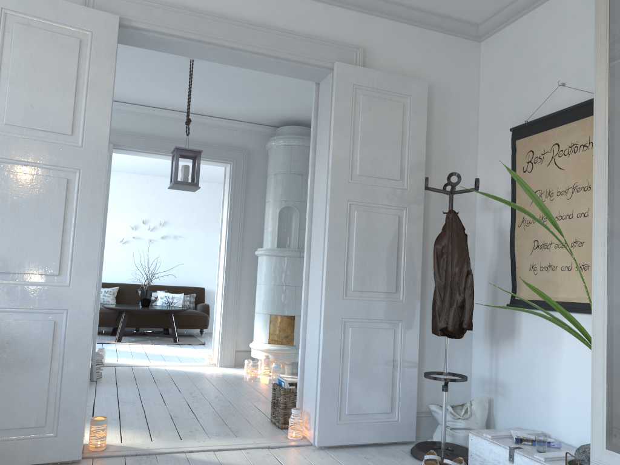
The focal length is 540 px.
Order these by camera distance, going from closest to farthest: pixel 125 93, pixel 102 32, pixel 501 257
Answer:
pixel 102 32 < pixel 501 257 < pixel 125 93

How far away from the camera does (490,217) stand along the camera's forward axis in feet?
11.8

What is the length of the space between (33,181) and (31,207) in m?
0.13

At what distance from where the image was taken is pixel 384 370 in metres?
3.32

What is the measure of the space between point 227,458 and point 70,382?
3.00ft

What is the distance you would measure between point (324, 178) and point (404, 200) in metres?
0.54

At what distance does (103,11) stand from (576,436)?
3386 mm

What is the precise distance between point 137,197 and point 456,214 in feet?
25.0

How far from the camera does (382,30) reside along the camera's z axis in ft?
11.7

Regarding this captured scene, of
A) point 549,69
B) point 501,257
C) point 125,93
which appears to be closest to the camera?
point 549,69

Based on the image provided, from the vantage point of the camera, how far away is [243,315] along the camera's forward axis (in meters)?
6.19

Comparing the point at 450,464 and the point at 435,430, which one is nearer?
the point at 450,464

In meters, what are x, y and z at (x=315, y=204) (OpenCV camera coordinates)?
(0.03, -0.24, 3.51)

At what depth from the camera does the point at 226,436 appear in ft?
10.9

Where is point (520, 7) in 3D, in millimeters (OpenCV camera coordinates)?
(1326, -1480, 3384)

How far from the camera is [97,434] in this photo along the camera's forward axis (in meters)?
2.87

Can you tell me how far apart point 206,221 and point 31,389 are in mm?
7578

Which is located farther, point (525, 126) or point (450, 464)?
point (525, 126)

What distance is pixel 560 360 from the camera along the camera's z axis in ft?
9.67

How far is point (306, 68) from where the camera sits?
3372 mm

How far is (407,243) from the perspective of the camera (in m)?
3.43

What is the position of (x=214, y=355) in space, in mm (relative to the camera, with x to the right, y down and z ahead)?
(-1101, 1309, 6198)

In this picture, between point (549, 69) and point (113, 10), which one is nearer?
point (113, 10)
